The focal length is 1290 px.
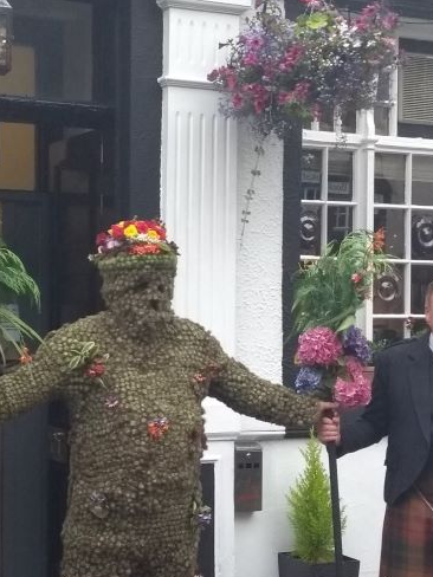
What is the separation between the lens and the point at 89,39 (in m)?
7.52

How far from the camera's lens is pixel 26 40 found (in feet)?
24.3

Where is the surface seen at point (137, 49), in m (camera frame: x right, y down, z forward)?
(-0.43, -1.31, 7.11)

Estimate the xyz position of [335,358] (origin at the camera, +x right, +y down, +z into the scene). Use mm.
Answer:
(504, 300, 5531)

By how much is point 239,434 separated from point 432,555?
1.73 meters

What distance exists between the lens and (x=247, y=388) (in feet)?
18.0

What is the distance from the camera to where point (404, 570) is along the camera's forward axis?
5806mm

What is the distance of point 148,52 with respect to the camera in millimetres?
7154

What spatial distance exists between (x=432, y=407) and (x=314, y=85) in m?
2.01

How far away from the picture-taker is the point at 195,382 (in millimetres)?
5304

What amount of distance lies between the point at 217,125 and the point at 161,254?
2209 millimetres

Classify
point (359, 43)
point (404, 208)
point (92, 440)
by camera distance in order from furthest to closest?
point (404, 208) > point (359, 43) > point (92, 440)

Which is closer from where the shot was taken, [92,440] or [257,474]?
[92,440]

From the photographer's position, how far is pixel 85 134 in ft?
24.6

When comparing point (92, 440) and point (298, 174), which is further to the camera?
point (298, 174)

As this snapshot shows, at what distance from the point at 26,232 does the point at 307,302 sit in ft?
8.35

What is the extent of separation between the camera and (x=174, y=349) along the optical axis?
528 cm

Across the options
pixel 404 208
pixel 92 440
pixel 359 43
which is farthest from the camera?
pixel 404 208

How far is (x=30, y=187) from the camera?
25.6 ft

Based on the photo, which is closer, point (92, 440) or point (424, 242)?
point (92, 440)

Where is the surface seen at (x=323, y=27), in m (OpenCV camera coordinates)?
(0.56, -1.37, 6.93)

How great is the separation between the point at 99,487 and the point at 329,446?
108 cm

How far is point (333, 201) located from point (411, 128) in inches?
31.5
